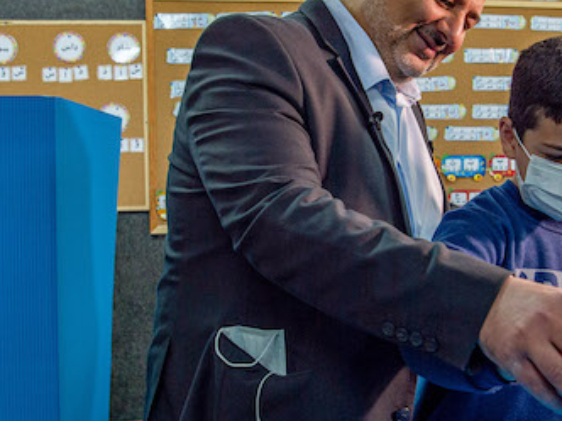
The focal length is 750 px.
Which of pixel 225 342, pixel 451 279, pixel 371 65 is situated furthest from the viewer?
pixel 371 65

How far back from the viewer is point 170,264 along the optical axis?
2.95 feet

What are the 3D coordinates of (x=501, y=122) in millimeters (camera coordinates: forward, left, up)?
(988, -298, 119)

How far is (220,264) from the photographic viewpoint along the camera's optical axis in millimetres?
837

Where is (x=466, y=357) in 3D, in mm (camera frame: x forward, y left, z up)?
(532, -133, -106)

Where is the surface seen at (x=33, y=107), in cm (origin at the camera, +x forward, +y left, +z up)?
(106, 34, 14)

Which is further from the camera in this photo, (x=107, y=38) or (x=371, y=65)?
(x=107, y=38)

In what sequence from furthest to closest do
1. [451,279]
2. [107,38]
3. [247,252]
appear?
[107,38] > [247,252] > [451,279]

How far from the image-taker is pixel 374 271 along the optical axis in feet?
1.87

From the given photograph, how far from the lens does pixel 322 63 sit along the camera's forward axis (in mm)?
868

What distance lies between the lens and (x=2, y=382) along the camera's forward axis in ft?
3.52

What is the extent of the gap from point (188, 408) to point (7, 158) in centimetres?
47

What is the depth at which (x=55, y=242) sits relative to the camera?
3.55 feet

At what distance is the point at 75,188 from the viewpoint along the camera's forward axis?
47.5 inches

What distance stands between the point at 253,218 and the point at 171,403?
1.07ft

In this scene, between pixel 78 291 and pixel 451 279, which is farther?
pixel 78 291

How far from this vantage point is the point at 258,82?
0.76 metres

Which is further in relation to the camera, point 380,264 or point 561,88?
point 561,88

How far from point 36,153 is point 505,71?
7.98 feet

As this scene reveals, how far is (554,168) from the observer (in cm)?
89

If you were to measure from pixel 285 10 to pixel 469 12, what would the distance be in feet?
6.45

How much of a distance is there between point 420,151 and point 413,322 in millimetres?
614

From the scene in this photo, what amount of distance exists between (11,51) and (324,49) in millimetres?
2283
